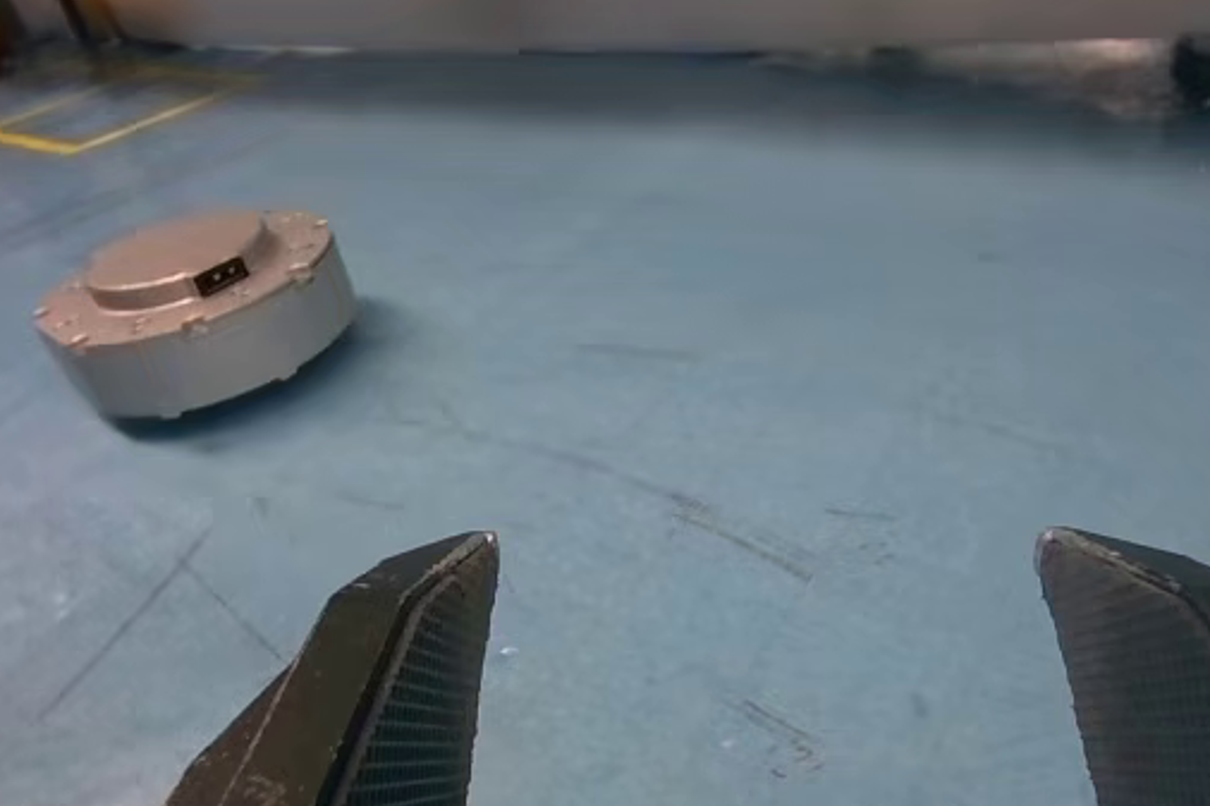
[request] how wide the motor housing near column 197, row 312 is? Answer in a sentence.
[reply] My estimate is 0.089 m.
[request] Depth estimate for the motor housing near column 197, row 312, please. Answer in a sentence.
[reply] That's 0.275 m.
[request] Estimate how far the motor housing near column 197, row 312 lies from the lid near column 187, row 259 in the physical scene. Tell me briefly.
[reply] About 0.022 m.
